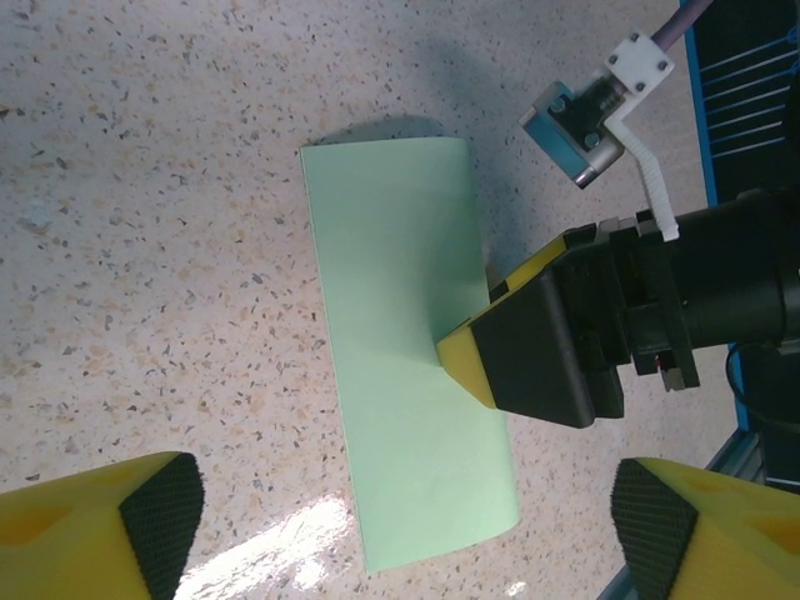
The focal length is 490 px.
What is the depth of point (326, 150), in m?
0.219
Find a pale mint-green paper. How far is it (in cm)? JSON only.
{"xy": [393, 203], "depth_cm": 23.9}
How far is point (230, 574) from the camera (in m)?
0.176
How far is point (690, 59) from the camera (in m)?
0.587
